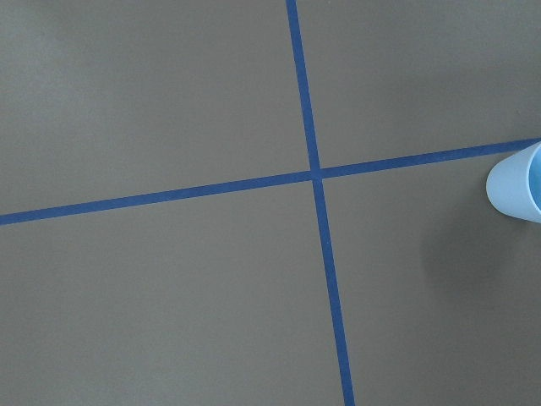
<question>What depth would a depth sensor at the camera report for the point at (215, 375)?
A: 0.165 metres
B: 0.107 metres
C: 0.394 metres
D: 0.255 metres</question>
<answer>C: 0.394 metres</answer>
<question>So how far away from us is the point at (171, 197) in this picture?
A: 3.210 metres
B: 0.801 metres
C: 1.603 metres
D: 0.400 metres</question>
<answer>D: 0.400 metres</answer>
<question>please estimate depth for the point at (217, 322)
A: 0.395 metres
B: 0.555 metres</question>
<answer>A: 0.395 metres</answer>
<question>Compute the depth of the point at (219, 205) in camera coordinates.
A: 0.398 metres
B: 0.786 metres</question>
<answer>A: 0.398 metres</answer>
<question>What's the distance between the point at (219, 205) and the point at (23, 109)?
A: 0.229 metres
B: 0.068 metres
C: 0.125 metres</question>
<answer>A: 0.229 metres</answer>
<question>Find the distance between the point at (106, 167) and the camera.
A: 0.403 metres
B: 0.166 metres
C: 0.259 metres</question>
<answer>A: 0.403 metres</answer>
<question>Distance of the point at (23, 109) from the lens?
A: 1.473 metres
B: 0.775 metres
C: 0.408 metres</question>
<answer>C: 0.408 metres</answer>
